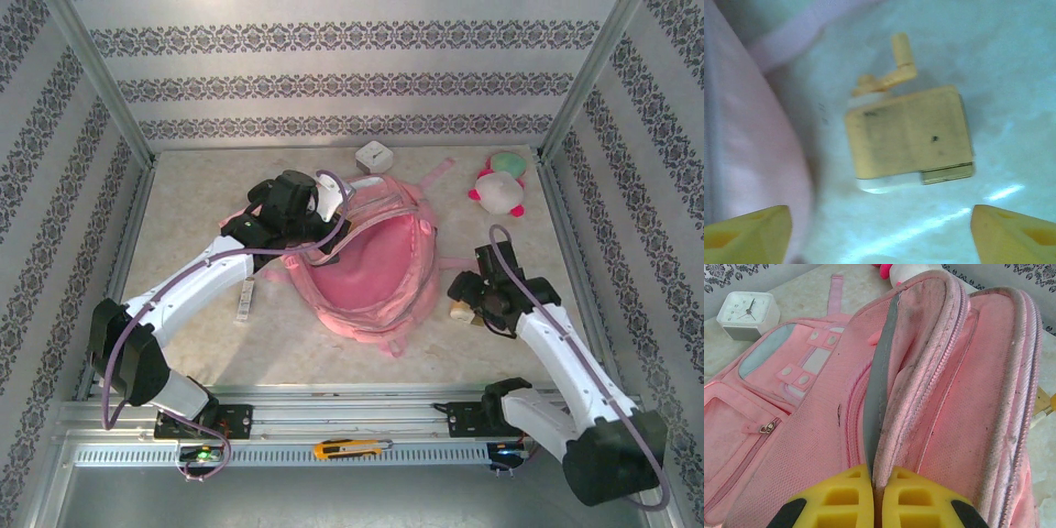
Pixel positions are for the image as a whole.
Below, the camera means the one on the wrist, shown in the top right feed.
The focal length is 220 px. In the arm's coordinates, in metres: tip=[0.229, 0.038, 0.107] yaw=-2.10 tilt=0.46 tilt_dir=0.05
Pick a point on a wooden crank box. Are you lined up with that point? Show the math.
Wooden crank box: at (910, 138)
Going straight down, the gripper lands at: (900, 183)
Gap right in the image: about 0.006 m
Gap up in the image: about 0.030 m
Image right, in the arm's axes = (cos(yaw), sin(yaw)) = (cos(-2.10), sin(-2.10)) = (-0.505, -0.863)
Image up, in the arm's axes = (-sin(yaw), cos(yaw)) = (0.863, -0.505)
Move = gap right * image right + gap up * image up = 0.006 * (-0.505, -0.863) + 0.030 * (0.863, -0.505) = (0.023, -0.020) m
New position = tip + move = (0.229, 0.038) + (0.023, -0.020) = (0.252, 0.018) m
Length of the move = sqrt(0.023^2 + (-0.020)^2) = 0.030 m
Lined up (within 0.02 m)? 0.030 >= 0.02, so no
